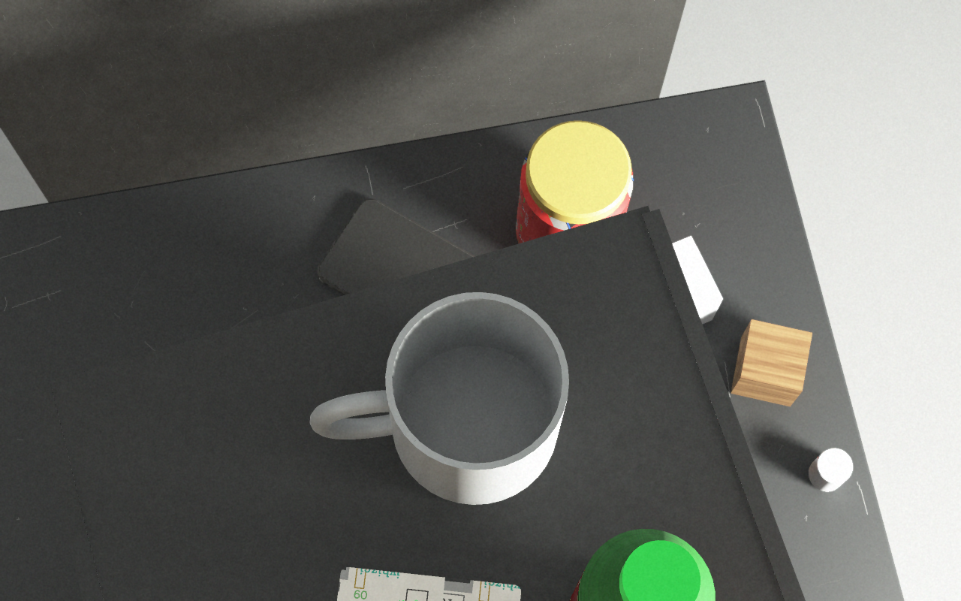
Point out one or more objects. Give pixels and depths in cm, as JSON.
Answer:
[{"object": "mug", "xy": [465, 398], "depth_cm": 80.6}, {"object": "cylinder", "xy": [830, 469], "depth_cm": 110.6}]

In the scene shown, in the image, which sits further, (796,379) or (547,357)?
(796,379)

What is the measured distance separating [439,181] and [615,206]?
6.89 inches

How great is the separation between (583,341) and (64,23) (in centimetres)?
66.5

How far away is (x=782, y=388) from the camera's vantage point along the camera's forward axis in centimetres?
111.2

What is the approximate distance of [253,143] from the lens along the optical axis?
1594 millimetres

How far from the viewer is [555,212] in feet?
3.50

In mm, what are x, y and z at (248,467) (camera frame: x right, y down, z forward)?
(-112, 81, 798)

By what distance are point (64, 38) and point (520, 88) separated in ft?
1.49

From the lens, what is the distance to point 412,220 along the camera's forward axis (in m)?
1.18

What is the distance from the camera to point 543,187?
3.502 feet

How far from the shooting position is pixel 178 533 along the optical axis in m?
0.79

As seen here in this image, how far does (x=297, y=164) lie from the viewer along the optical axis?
119.9 centimetres

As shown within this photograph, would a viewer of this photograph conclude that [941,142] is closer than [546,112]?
No

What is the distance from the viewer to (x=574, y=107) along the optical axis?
1660mm

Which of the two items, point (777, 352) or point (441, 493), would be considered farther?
point (777, 352)

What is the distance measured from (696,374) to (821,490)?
13.81 inches

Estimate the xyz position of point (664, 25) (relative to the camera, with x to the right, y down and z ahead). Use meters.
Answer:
(0.169, -0.253, 1.521)
